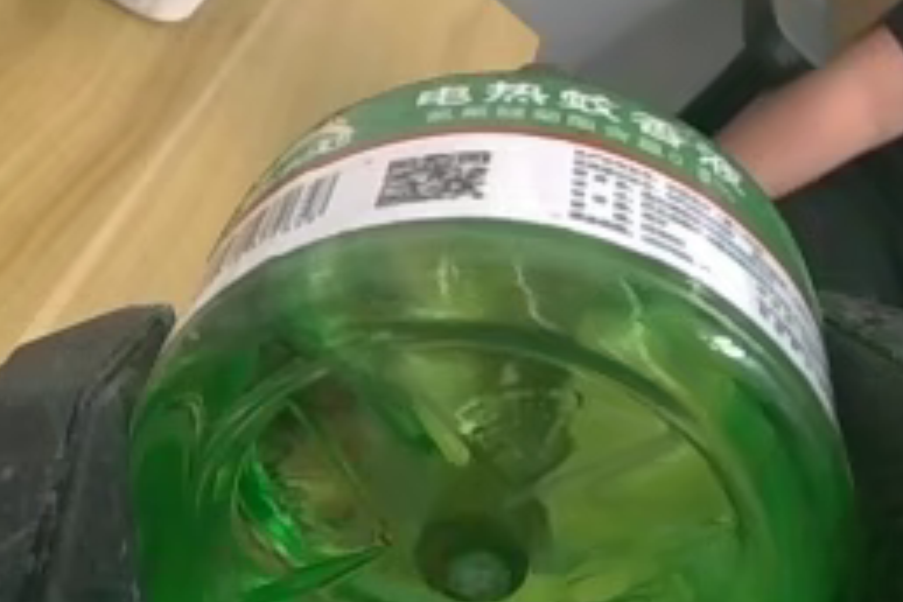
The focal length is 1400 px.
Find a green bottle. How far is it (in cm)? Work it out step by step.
Location: (484, 418)
Opposite edges: (131, 444), (841, 444)
Apparent size = 841 - 131 = 710 px
Real size ~ 4.2 cm
Depth = focal length * real size / apparent size = 1400 * 4.2 / 710 = 8.3 cm
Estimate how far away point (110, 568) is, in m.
0.079
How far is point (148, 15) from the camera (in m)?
0.408
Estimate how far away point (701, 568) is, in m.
0.083
